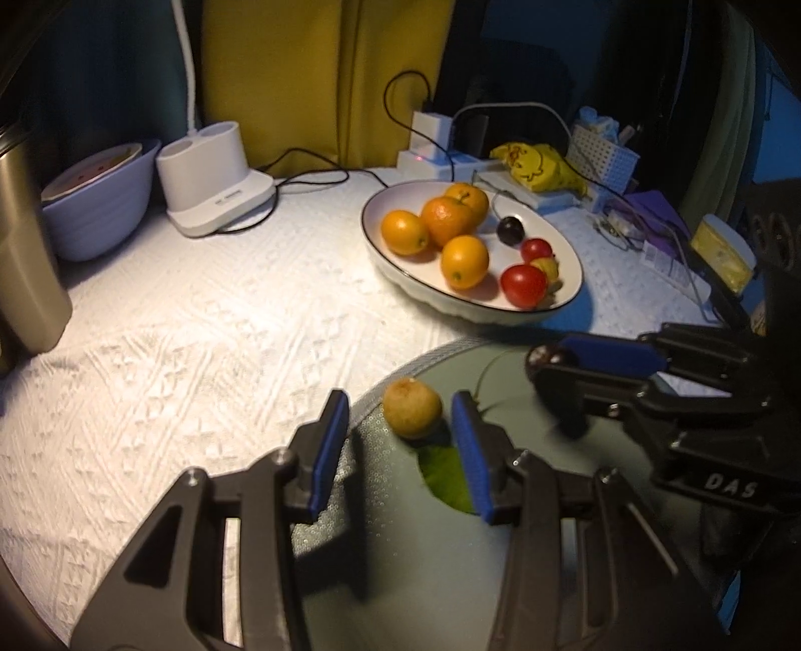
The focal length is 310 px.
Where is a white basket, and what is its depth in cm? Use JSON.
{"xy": [613, 161], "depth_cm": 33.9}
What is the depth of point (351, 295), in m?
0.20
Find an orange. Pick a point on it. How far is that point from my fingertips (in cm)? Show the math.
Where the fingertips would meet: pixel (397, 403), depth ≈ 13.1 cm
Orange: pixel (465, 256), depth ≈ 18.7 cm
Ahead = object depth - fingertip depth = 18.7 - 13.1 = 5.6 cm
Right of the fingertips ≈ 4.3 cm
Down from the fingertips ≈ -7.7 cm
Total distance = sqrt(ahead^2 + right^2 + down^2) = sqrt(5.6^2 + 4.3^2 + (-7.7)^2) = 10.4 cm
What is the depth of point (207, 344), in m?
0.15
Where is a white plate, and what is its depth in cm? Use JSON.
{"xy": [410, 195], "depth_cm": 26.1}
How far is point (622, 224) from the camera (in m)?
0.33
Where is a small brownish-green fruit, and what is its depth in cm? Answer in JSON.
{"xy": [413, 405], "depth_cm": 12.2}
